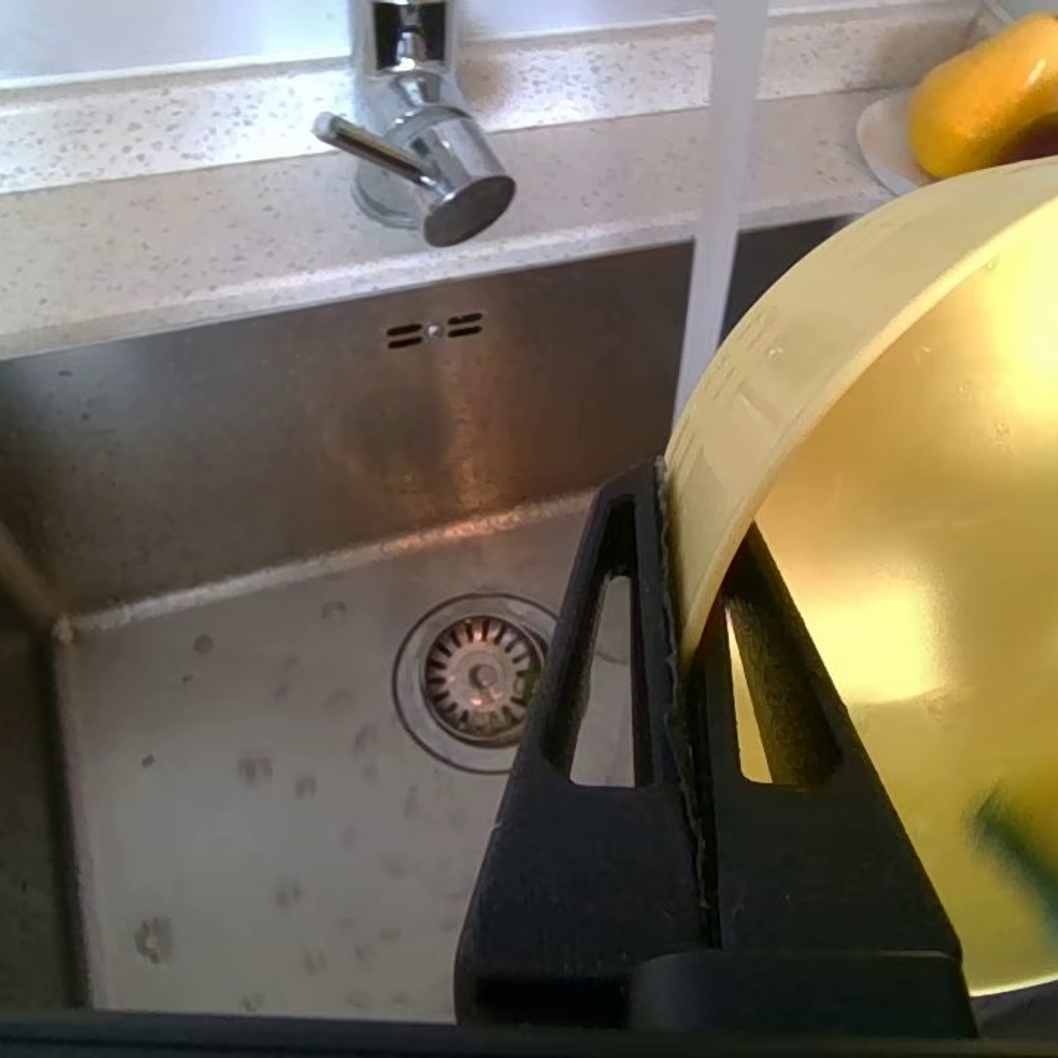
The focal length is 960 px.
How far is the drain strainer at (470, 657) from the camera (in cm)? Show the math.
Actual size ≈ 10.1 cm
Edge pixels: (438, 756), (492, 595)
Size in pixels = √((492 - 438)² + (756 - 595)²) = 170 px
Distance from the camera = focal length × actual size / size in pixels = 960 × 10.1 / 170 = 57.0 cm
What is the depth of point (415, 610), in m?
0.565
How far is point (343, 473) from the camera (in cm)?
52.0
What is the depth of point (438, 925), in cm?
48.8
